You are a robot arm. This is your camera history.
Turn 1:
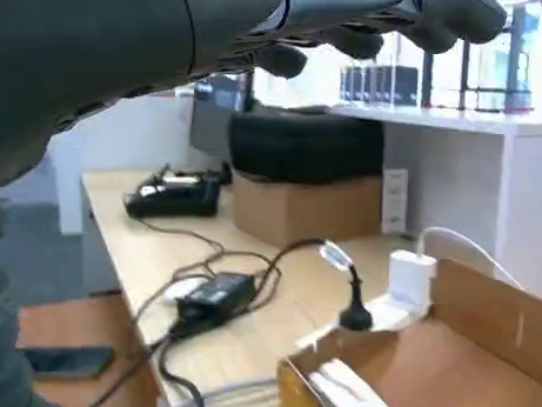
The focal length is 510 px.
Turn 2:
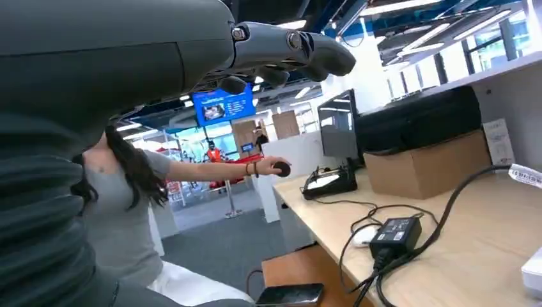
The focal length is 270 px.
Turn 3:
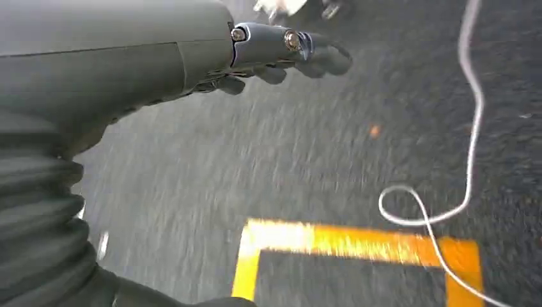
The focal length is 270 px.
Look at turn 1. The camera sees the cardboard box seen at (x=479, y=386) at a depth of 381 mm.
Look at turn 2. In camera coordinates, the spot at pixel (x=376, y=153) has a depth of 785 mm.
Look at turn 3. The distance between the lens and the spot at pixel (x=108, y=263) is 968 mm.
